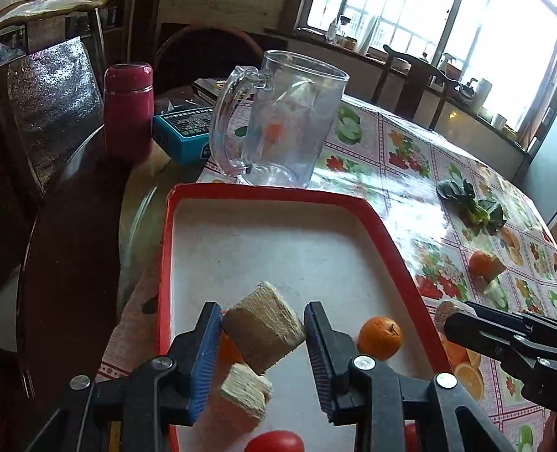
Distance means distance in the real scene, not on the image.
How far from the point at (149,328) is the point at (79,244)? 14.0 centimetres
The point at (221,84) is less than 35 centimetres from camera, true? nope
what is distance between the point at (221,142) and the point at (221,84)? 34.0 centimetres
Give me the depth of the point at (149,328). 17.3 centimetres
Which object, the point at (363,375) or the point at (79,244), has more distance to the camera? the point at (79,244)
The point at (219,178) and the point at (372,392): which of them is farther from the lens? the point at (219,178)
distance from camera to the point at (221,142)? 23.4 centimetres
